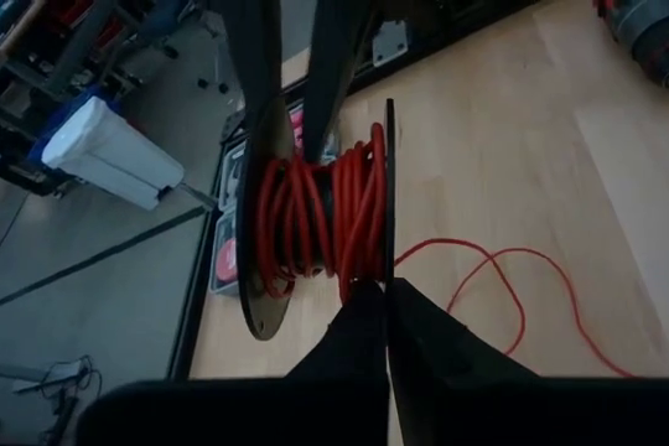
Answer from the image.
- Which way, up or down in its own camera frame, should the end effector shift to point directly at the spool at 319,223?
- up
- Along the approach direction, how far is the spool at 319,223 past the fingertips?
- approx. 1.0 centimetres
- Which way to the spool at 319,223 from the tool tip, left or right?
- left
